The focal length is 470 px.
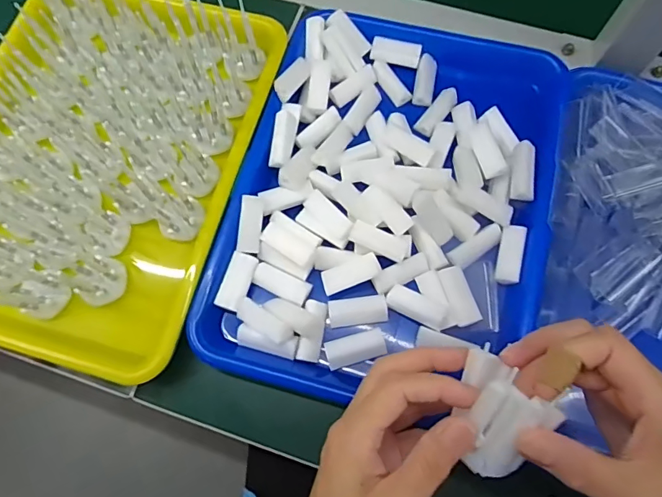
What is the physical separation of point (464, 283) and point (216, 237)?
199 millimetres

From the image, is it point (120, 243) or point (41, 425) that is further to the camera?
point (41, 425)

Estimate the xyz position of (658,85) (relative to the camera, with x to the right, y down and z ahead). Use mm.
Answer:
(275, -137, 386)

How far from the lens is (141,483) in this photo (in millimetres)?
1075

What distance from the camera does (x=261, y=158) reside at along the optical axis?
39.2cm

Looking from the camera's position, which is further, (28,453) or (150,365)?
(28,453)

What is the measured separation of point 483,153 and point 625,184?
10.6cm

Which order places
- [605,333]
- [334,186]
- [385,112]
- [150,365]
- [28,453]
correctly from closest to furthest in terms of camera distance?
[605,333] → [150,365] → [334,186] → [385,112] → [28,453]

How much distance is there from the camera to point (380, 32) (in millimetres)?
426

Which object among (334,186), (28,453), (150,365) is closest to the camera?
(150,365)

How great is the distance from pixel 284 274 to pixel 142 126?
0.593ft

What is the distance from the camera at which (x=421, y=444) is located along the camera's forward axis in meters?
0.25

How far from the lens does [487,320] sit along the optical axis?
35.2 cm

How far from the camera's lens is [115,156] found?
39.9 centimetres

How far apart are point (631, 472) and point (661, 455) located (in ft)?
0.05

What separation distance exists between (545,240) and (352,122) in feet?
0.62

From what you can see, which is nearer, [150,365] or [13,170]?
[150,365]

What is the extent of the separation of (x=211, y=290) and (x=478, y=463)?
0.22 metres

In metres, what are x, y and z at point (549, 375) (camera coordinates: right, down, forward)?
(0.112, 0.065, 0.239)

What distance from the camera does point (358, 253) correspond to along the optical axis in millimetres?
374

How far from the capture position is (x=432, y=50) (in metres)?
0.43

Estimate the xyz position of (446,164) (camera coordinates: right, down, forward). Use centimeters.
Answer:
(9.9, -7.3, 39.9)

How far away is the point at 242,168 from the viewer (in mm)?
386
